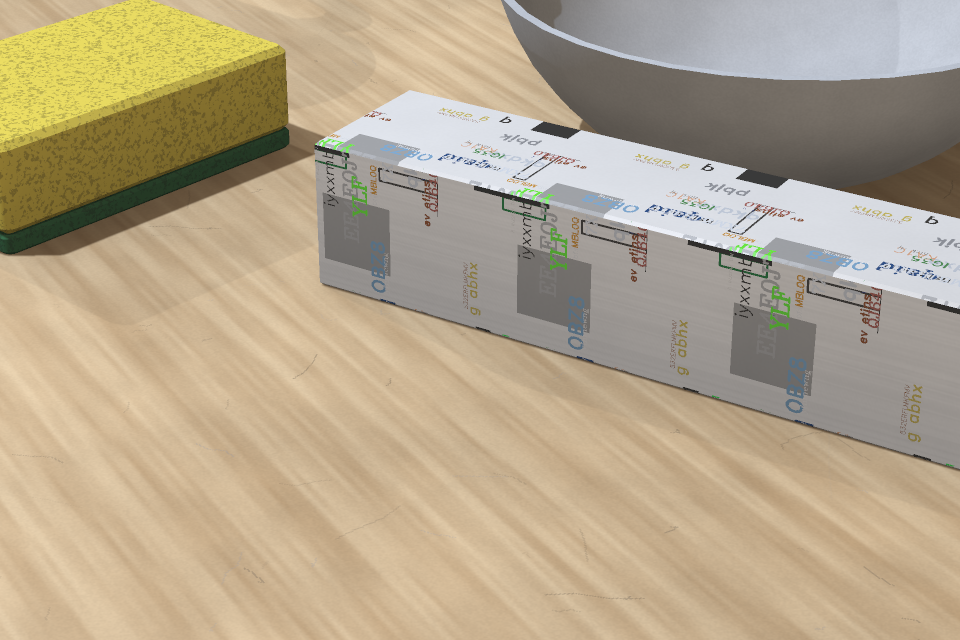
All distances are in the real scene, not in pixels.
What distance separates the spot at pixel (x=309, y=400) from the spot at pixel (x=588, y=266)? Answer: 7.7 centimeters
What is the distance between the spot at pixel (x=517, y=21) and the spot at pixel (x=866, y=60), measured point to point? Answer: 14.1 centimeters
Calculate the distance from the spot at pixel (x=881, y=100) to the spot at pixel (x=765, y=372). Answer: 10.2 centimeters
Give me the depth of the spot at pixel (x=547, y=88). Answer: 71.2 centimeters
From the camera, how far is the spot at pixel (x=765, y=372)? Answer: 51.5 centimeters
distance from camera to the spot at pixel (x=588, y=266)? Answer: 53.1 centimeters
